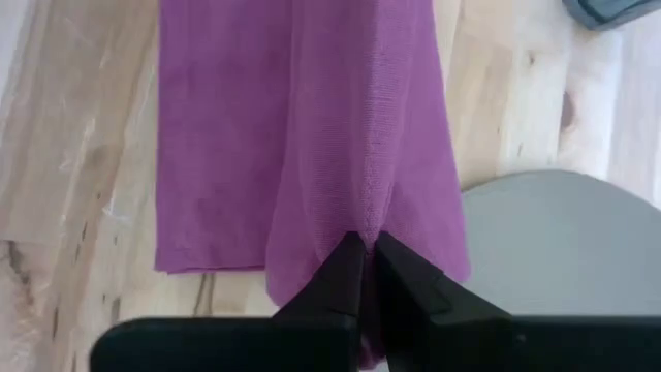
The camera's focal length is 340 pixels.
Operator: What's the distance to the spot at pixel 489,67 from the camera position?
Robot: Around 21.2 cm
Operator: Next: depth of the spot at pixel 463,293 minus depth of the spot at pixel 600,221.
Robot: Around -15.7 cm
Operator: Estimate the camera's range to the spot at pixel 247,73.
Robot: Around 17.1 cm
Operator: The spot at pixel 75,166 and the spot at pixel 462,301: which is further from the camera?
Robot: The spot at pixel 75,166
